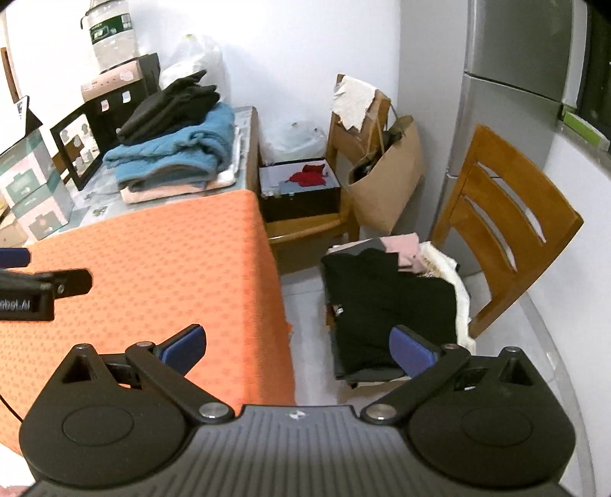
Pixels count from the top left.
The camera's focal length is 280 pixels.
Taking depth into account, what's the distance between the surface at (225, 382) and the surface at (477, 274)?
142.9 cm
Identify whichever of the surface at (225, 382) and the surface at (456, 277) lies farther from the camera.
The surface at (456, 277)
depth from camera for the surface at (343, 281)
71.9 cm
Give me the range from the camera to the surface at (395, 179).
87.8 cm
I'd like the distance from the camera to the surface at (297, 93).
110.0 cm
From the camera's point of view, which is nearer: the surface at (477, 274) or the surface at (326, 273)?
The surface at (326, 273)
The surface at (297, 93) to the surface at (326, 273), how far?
84.1 cm
